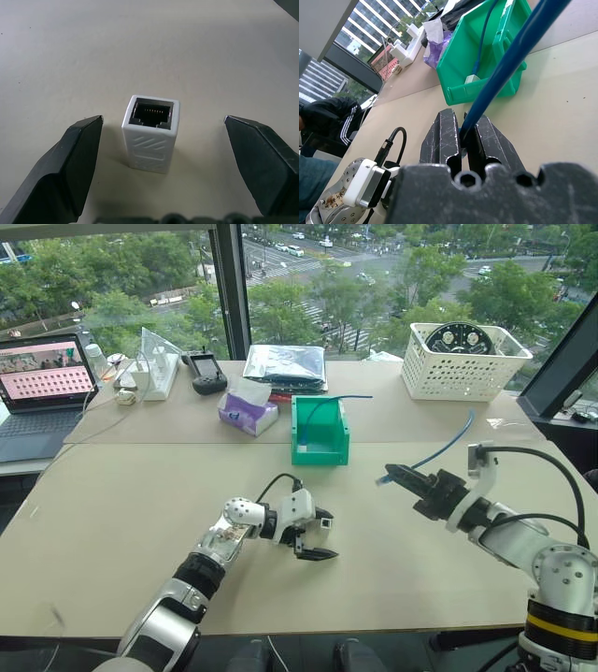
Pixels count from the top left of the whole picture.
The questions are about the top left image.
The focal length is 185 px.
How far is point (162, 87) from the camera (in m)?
0.13
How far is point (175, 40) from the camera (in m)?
0.17
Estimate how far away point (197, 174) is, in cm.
9.2
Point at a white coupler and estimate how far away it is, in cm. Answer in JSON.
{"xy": [151, 133], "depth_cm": 7.6}
